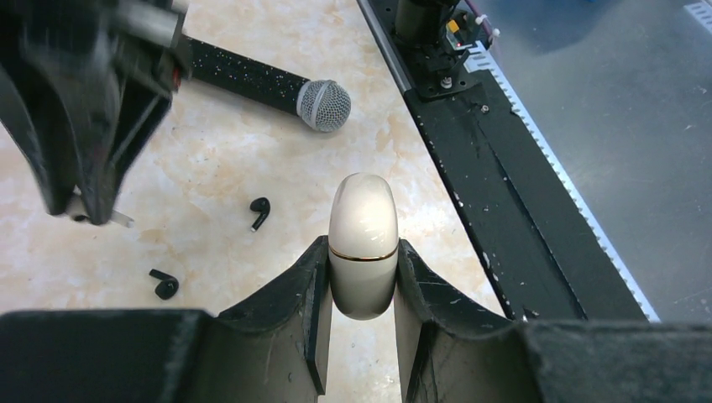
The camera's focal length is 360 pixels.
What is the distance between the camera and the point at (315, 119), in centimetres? Roughly 35.2 centimetres
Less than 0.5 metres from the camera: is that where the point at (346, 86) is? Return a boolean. True
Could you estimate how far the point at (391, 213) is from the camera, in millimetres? Roughly 116 millimetres
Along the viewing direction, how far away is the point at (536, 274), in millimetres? Roughly 332 millimetres
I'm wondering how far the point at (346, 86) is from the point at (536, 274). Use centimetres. Roughly 28.1 centimetres
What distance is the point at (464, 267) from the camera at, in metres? Roughly 0.331 metres
